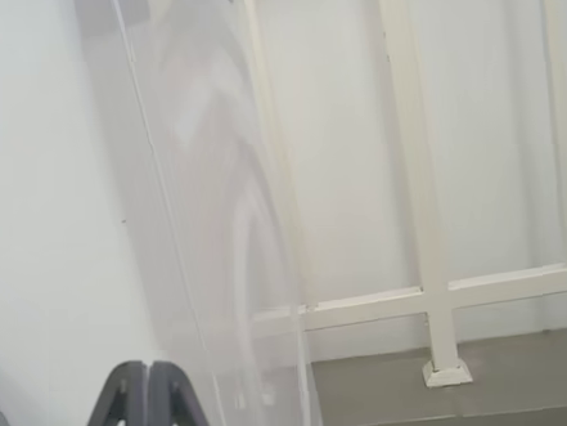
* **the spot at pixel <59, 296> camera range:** 200 mm
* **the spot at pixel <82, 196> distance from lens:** 196 mm
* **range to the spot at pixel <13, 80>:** 193 mm
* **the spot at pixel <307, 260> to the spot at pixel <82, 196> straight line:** 846 mm
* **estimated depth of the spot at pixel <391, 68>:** 930 mm
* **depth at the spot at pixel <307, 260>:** 1032 mm
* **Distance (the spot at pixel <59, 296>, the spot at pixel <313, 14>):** 820 mm
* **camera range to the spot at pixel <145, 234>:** 214 mm
